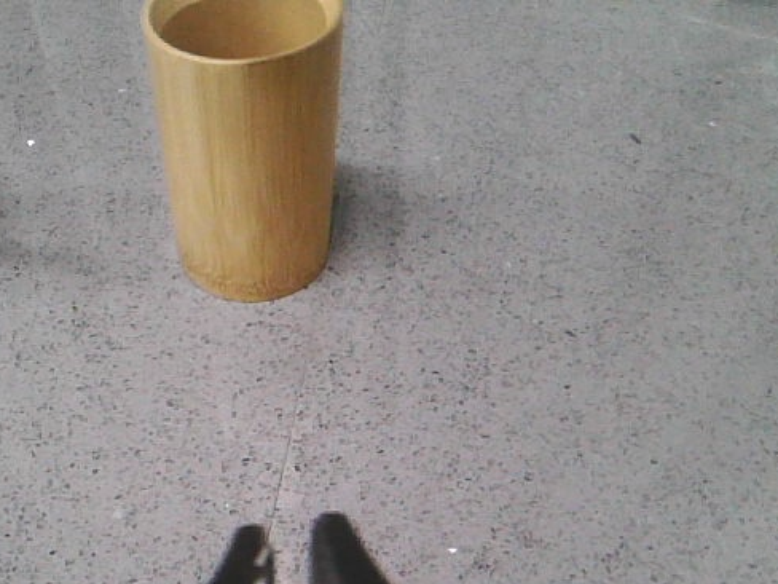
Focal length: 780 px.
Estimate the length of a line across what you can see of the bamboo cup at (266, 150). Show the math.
Physical size ≈ 7.6 cm
Endpoints: (163, 150), (333, 150)
Size in the image = 333 - 163 = 170 px
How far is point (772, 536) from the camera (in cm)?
30.9
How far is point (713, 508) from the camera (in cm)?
31.6
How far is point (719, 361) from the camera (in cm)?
36.5
